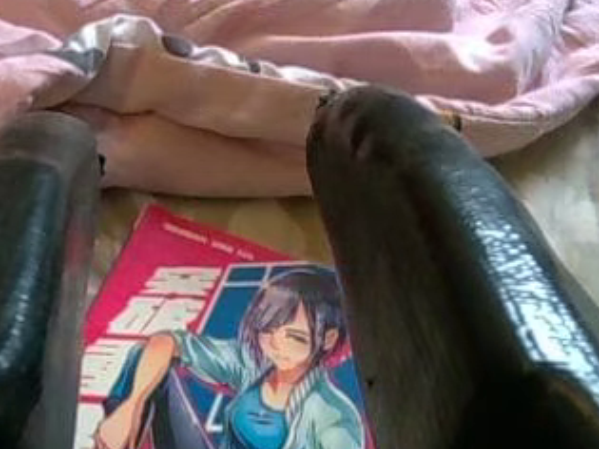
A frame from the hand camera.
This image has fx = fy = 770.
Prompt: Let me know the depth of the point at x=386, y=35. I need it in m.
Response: 0.403 metres

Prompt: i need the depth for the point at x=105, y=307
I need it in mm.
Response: 341 millimetres

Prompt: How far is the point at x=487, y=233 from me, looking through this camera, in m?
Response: 0.069 metres

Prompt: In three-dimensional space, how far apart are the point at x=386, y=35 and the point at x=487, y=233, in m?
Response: 0.349 metres

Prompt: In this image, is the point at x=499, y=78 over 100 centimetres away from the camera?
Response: Nope

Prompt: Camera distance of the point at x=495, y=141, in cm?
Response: 40.8 centimetres

